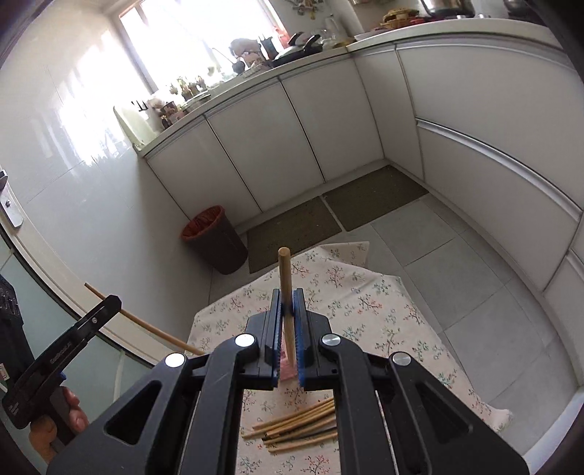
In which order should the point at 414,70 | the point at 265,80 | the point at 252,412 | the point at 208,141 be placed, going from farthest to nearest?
the point at 208,141 → the point at 265,80 → the point at 414,70 → the point at 252,412

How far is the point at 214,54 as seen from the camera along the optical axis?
1155 millimetres

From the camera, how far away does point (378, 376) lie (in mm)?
62

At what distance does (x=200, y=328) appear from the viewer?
60.5 centimetres

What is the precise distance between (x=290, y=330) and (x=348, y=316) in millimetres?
374

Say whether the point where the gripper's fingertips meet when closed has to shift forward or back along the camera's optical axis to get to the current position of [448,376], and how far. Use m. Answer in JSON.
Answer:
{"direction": "forward", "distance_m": 0.140}

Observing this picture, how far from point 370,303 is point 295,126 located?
930mm

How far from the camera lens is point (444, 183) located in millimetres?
755

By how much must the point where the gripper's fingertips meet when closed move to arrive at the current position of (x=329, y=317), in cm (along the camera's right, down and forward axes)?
(9.0, 13.3, 35.0)

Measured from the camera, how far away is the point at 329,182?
4.174 ft

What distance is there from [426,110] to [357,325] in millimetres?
777

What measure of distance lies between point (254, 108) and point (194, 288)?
92.2 centimetres

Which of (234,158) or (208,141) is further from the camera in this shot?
(234,158)

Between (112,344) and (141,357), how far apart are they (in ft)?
0.281

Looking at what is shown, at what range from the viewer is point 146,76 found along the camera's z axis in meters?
1.122

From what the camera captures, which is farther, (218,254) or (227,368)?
(218,254)

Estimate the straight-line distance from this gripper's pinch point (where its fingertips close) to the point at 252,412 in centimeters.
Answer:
41.2

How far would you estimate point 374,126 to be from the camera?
1.079 m

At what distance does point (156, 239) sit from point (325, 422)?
0.938 meters

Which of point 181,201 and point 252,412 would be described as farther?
point 181,201

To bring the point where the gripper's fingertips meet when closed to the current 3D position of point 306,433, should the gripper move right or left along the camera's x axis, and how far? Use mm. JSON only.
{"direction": "right", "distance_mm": 34}

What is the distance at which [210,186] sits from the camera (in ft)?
3.771

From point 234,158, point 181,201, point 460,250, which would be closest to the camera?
point 460,250

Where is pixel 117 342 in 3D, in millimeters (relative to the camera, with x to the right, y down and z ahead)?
(-409, 241, 384)

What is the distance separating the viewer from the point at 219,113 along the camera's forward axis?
0.927m

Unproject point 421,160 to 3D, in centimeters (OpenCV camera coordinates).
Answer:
(60.1, -36.8, 84.3)

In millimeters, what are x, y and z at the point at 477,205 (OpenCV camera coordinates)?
(678, -130, 585)
